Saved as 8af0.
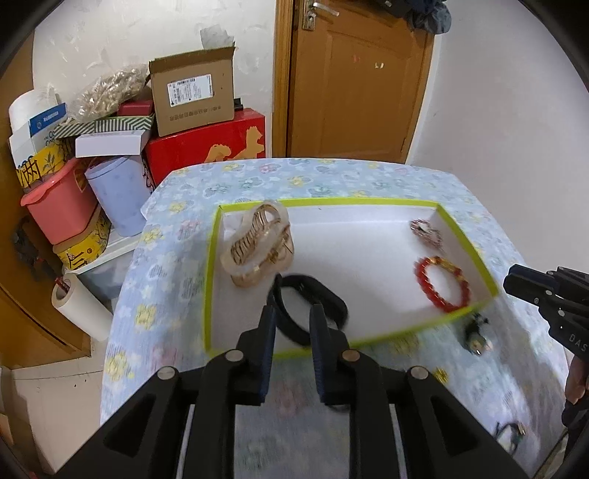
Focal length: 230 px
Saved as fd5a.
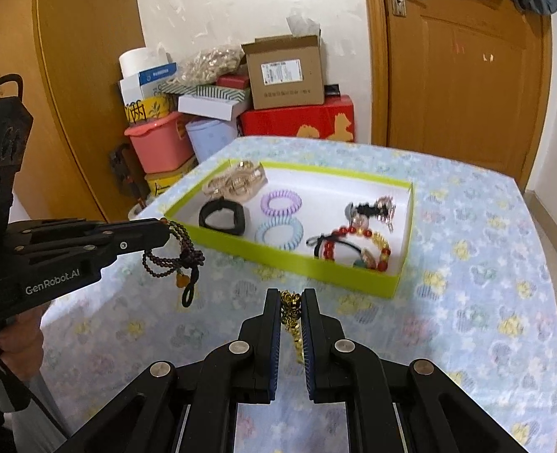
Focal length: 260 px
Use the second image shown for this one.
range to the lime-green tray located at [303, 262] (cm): 22.3
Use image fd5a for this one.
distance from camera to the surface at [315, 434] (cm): 12.9
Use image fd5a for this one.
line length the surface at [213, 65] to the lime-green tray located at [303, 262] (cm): 75.0
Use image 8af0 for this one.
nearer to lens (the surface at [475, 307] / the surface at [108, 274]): surface at [475, 307]
